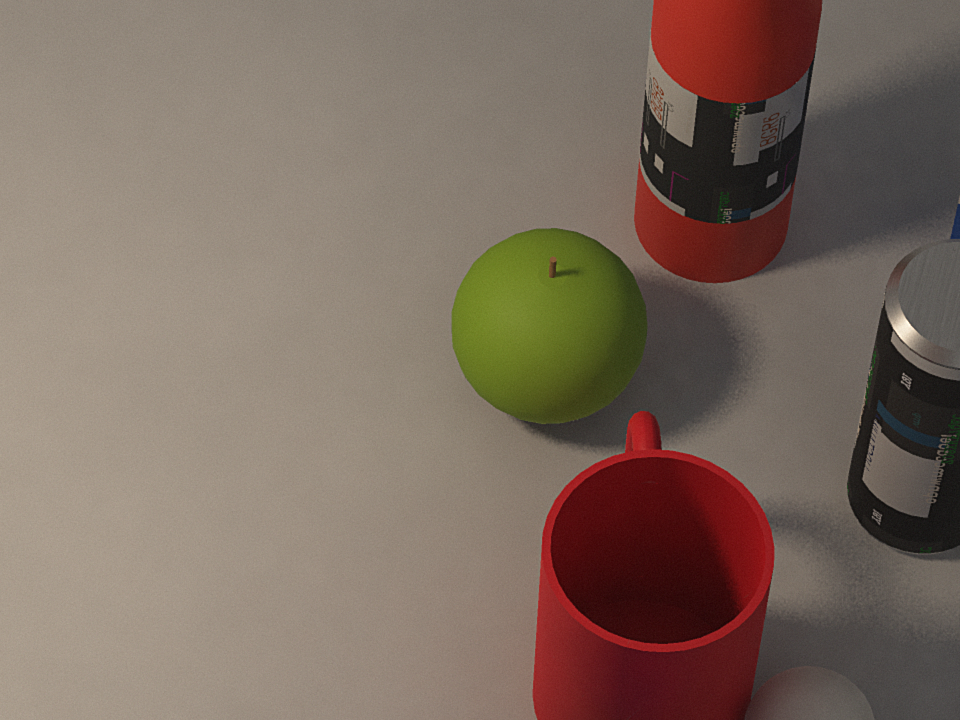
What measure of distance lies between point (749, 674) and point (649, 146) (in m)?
0.217

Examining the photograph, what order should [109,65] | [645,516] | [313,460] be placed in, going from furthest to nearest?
[109,65], [313,460], [645,516]

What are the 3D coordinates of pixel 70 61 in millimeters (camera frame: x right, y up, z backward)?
(-163, 119, -1435)

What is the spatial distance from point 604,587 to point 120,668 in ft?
0.576

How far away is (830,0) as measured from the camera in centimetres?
145.8

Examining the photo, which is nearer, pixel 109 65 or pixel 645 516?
pixel 645 516

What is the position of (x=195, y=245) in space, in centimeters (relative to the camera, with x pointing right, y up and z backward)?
(-11.0, 4.4, -138.8)

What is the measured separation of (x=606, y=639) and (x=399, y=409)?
198 mm

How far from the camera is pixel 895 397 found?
4.071 feet

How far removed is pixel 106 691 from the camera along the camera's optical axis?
128.3 cm

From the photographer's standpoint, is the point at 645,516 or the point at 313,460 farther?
the point at 313,460

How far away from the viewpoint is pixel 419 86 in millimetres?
1431

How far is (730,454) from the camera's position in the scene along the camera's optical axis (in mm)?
1341

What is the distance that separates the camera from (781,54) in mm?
1268

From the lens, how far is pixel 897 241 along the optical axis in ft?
4.574

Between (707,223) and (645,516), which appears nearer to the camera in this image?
(645,516)

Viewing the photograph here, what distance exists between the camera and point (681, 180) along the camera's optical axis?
4.374ft

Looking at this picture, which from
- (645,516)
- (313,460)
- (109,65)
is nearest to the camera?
(645,516)

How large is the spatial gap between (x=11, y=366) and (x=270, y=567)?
5.20 inches

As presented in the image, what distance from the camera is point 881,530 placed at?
131.0 centimetres

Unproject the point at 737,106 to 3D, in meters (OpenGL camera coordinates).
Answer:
(0.092, 0.091, -1.287)

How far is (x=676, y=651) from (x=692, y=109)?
0.220 meters
